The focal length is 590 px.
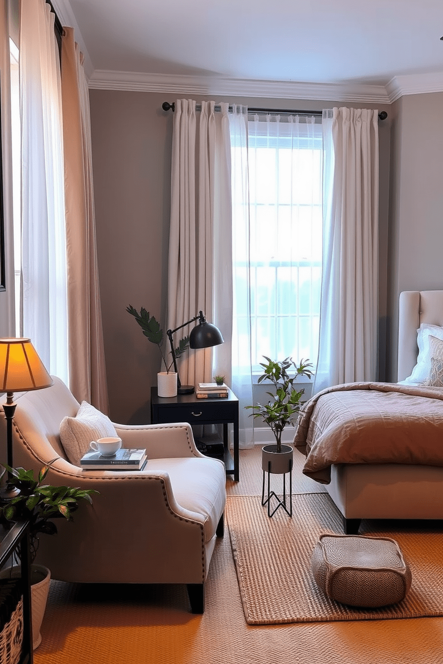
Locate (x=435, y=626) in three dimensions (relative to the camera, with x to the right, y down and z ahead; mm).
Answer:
(796, 1096, 2213)

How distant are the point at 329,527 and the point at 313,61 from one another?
9.95 feet

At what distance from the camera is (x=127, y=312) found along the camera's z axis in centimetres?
446

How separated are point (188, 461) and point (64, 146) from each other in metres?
1.80

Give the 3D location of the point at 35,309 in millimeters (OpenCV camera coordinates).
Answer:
(-828, -99, 2655)

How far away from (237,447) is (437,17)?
282 cm

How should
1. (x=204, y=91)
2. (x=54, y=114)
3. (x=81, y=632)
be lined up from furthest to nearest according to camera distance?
(x=204, y=91) > (x=54, y=114) > (x=81, y=632)

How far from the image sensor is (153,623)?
2.24m

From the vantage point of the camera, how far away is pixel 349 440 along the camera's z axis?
286 centimetres

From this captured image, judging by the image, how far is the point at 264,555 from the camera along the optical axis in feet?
9.08

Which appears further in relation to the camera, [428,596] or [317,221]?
[317,221]

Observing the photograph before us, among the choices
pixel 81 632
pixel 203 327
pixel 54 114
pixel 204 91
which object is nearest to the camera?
pixel 81 632

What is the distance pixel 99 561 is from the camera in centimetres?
224

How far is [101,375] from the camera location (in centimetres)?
386

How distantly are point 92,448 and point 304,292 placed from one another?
263 cm

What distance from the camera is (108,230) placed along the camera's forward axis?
4.42 meters

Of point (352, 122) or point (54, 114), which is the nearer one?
point (54, 114)

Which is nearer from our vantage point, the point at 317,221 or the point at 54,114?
the point at 54,114

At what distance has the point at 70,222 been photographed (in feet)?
10.6

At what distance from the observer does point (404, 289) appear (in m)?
4.56

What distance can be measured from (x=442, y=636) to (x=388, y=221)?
3.32m

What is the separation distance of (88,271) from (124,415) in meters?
1.39

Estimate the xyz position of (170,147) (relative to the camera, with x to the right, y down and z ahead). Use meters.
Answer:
(-0.38, -1.39, 4.43)
